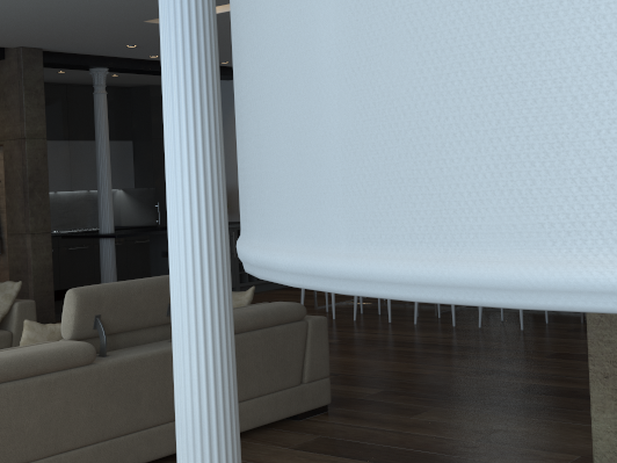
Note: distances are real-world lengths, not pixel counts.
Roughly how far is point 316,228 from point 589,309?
135 mm

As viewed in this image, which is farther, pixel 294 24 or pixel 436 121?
pixel 294 24

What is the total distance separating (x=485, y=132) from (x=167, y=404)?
512 cm

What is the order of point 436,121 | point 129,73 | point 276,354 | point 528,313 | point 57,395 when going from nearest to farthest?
point 436,121, point 57,395, point 276,354, point 528,313, point 129,73

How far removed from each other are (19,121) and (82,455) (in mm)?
6629

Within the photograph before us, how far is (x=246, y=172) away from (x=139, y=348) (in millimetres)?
4990

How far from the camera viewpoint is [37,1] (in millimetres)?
8298

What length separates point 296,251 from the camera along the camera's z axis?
0.44 metres

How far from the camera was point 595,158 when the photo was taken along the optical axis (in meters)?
0.32

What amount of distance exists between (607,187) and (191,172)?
101 inches

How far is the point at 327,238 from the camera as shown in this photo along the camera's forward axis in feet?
1.37

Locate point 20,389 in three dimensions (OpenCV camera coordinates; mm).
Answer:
(-1289, 704, 4632)

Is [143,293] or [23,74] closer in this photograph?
[143,293]

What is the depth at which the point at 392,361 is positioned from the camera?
8036 millimetres

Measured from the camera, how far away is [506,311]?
34.8 ft

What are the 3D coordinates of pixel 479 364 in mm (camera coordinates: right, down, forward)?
(1273, 990, 7716)

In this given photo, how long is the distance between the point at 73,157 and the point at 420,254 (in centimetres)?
1464

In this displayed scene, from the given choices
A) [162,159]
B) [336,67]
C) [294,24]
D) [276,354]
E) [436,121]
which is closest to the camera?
[436,121]

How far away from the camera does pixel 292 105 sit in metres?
0.44

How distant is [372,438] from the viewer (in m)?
5.69

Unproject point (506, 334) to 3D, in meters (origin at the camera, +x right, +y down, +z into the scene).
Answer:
(1.74, 0.90, 9.10)

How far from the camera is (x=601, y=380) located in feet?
14.4

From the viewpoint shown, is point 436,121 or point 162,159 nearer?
point 436,121
